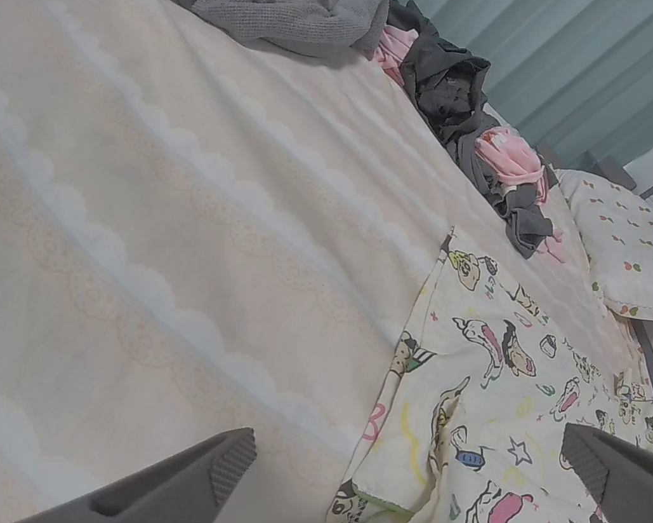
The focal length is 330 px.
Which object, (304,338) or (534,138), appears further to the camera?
(534,138)

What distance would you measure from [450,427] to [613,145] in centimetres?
171.3

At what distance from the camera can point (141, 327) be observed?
0.427ft

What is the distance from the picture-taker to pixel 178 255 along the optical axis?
15.7 centimetres

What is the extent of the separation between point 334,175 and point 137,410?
195 mm

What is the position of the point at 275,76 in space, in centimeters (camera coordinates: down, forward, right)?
(-16.5, 28.1, -5.2)

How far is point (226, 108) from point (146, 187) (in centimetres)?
9.0

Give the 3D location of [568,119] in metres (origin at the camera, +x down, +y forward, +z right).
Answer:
(-0.663, 1.149, 1.052)

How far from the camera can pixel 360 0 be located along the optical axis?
1.206ft

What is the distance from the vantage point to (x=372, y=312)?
0.20 meters

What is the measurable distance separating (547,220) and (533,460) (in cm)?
35.5

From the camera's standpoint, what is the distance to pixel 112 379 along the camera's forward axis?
0.370 ft

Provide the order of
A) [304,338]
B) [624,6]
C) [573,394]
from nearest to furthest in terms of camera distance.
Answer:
[304,338], [573,394], [624,6]

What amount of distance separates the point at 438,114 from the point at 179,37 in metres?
0.34

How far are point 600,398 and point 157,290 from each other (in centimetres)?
44.2

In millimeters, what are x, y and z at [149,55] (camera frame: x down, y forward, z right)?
(-143, 206, -132)

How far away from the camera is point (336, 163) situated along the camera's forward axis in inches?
10.02

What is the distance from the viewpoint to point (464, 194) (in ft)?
1.22

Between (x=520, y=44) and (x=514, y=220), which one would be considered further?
(x=520, y=44)

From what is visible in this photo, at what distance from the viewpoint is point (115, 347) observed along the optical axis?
0.12 metres

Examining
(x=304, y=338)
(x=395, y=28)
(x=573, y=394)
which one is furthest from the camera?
(x=395, y=28)

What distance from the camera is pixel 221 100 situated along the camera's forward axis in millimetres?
222
